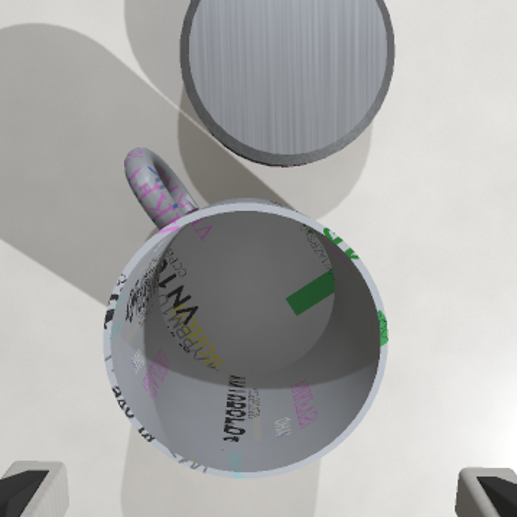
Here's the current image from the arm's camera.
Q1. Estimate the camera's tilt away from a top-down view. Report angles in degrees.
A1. 7

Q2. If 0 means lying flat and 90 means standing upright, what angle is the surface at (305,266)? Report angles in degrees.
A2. 0

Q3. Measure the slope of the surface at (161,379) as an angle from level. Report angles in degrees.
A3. 90

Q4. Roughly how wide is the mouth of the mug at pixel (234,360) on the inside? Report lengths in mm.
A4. 84

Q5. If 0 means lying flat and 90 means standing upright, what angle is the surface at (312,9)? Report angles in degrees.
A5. 0

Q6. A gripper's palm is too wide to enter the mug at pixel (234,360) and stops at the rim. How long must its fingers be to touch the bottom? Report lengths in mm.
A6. 98

